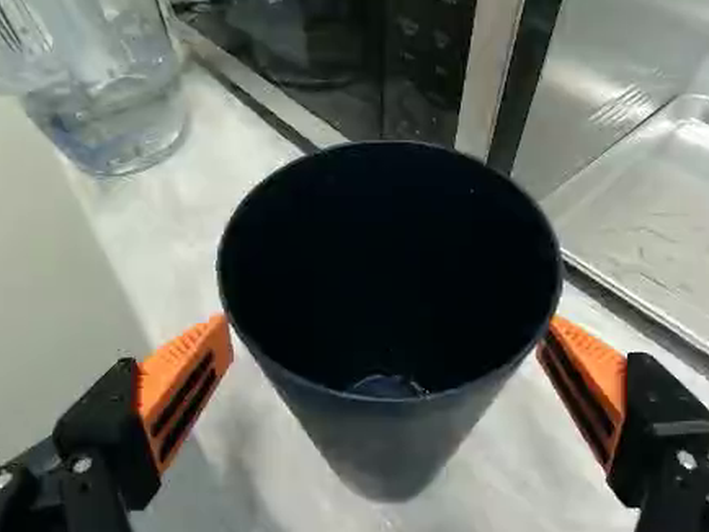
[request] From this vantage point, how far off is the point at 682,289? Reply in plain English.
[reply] The estimated depth of the point at 682,289 from the camera is 26.2 cm.
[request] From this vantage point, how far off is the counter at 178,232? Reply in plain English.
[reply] The estimated depth of the counter at 178,232 from the camera is 34.2 cm.
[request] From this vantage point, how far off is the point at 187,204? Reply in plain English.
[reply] The estimated depth of the point at 187,204 from the camera is 36.3 cm.
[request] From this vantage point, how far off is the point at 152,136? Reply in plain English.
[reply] The estimated depth of the point at 152,136 from the camera is 38.3 cm.
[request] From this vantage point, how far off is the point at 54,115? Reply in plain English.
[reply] The estimated depth of the point at 54,115 from the camera is 31.8 cm.
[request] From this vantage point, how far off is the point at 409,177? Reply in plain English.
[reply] The estimated depth of the point at 409,177 from the camera is 13.9 cm.
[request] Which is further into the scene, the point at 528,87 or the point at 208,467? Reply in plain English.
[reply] Checking the point at 528,87 against the point at 208,467, the farther from the camera turns out to be the point at 208,467.
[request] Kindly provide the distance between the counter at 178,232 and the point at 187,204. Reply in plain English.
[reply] As the crow flies, the counter at 178,232 to the point at 187,204 is 3.5 cm.
